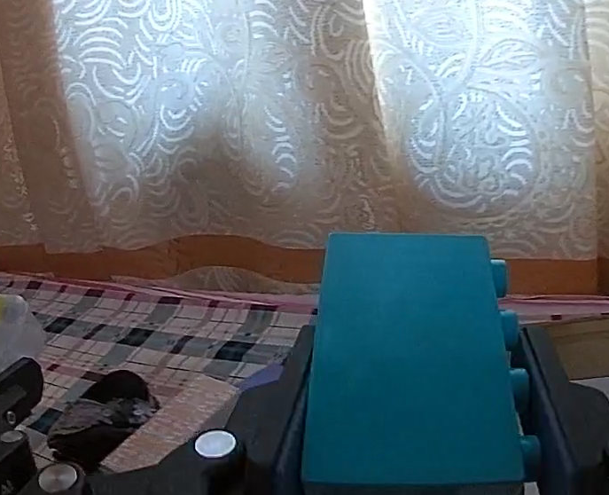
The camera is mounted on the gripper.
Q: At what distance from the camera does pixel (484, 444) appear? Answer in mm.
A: 87 mm
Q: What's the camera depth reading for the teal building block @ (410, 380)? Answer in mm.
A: 99 mm
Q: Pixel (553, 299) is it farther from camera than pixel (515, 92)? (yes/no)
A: Yes
